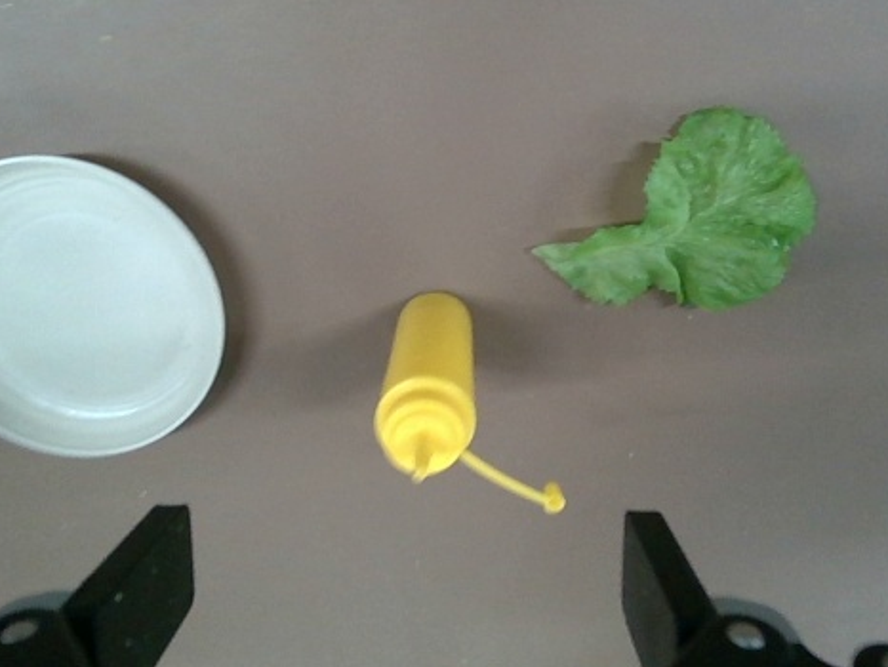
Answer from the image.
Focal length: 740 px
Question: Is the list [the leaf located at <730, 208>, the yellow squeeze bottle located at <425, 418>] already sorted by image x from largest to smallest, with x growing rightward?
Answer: Yes.

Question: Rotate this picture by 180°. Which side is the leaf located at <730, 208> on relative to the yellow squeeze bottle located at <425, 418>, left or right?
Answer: Left.

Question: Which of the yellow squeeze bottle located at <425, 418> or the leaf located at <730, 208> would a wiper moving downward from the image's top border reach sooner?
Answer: The leaf.

